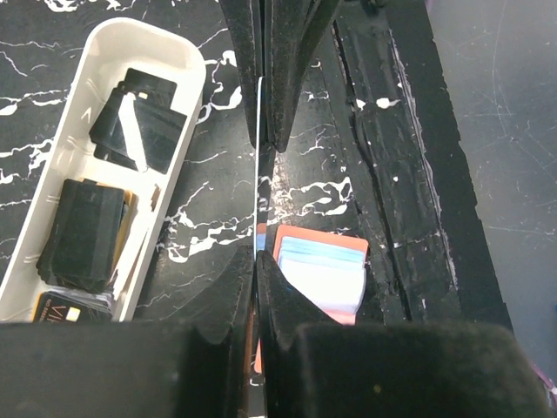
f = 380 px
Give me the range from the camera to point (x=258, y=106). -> 0.123 m
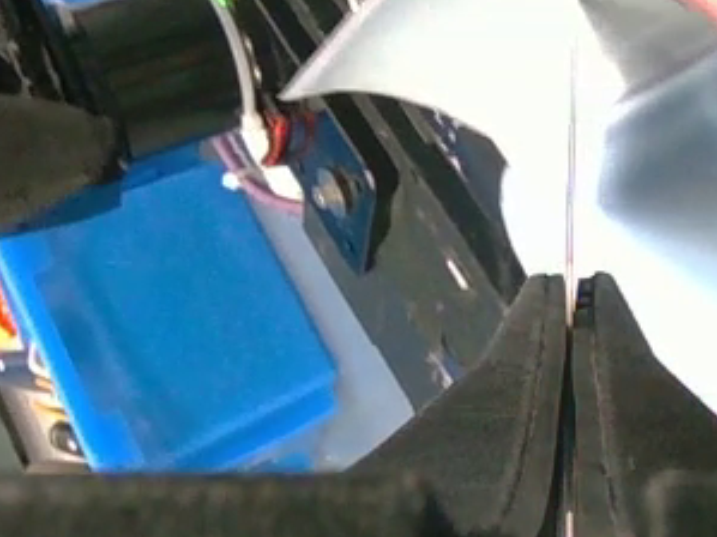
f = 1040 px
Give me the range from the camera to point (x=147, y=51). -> 0.382 m
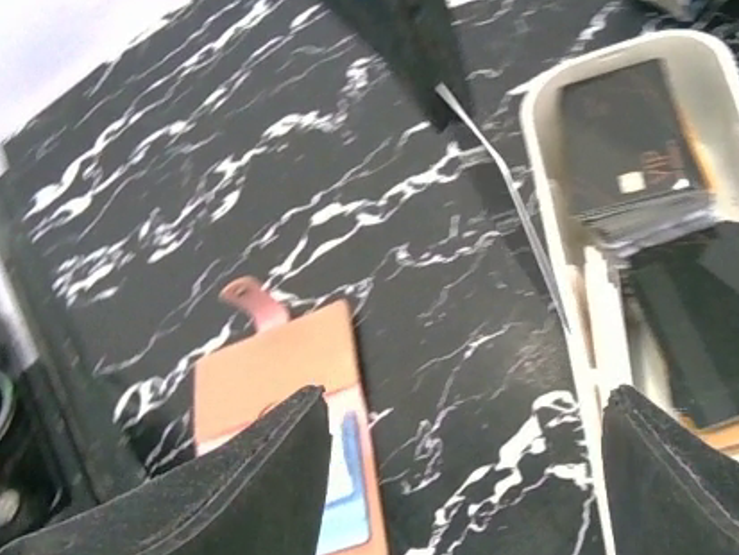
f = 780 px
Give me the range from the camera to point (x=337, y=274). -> 0.496 m
